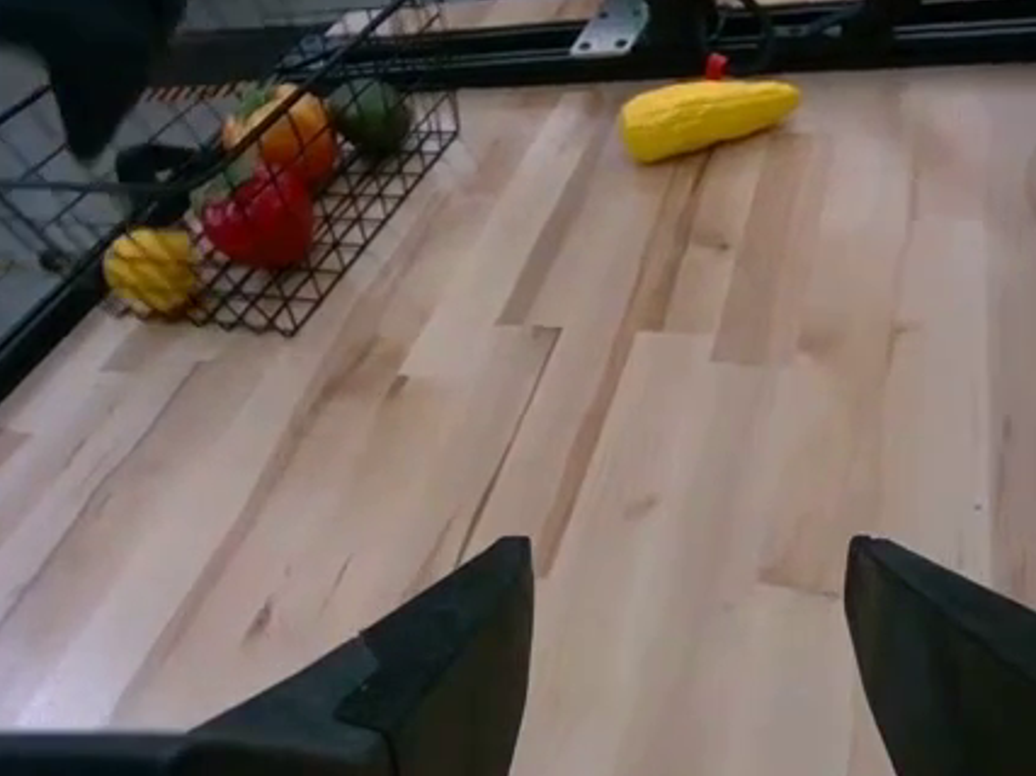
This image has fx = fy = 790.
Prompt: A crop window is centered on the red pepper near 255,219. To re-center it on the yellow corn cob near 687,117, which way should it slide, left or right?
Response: right

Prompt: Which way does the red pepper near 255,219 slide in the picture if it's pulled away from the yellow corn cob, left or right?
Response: left

